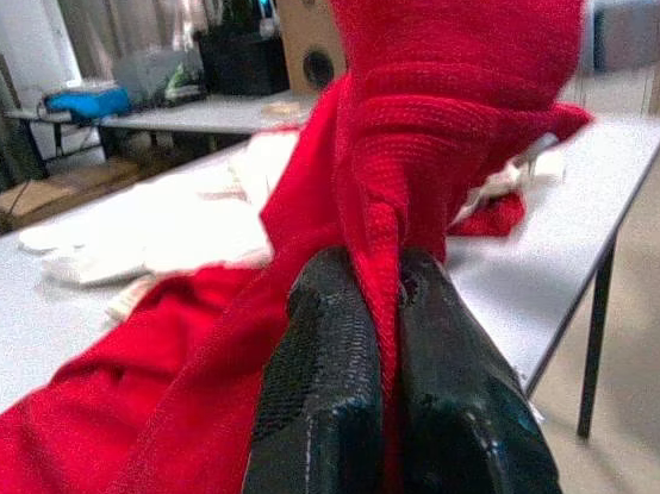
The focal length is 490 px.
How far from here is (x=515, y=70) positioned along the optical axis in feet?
0.281

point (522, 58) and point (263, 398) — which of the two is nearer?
point (263, 398)

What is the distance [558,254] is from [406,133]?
0.431 m

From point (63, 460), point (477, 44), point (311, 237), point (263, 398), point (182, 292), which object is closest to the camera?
point (263, 398)

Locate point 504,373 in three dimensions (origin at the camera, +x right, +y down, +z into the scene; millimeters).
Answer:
(22, 16, 61)

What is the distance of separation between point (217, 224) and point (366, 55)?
421 millimetres

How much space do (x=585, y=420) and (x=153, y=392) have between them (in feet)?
3.246

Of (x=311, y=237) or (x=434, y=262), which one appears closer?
(x=434, y=262)

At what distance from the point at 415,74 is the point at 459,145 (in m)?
0.014

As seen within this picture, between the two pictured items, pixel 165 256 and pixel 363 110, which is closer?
pixel 363 110

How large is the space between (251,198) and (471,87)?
42.9 centimetres

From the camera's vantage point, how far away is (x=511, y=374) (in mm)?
63

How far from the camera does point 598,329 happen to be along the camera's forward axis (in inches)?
35.28

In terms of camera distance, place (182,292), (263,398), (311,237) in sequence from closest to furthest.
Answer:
(263,398) < (311,237) < (182,292)

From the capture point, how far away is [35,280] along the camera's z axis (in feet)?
1.742

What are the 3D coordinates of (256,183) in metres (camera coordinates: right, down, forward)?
(-0.078, -0.067, 0.509)

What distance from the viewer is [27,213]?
1191 mm

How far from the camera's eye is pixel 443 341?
0.206ft

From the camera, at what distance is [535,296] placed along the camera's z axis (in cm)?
40.1

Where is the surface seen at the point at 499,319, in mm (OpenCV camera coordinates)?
(133, 57, 379)

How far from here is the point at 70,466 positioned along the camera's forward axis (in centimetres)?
25.8

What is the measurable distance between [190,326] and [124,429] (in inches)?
3.09

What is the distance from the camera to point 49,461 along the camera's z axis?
26.5 cm
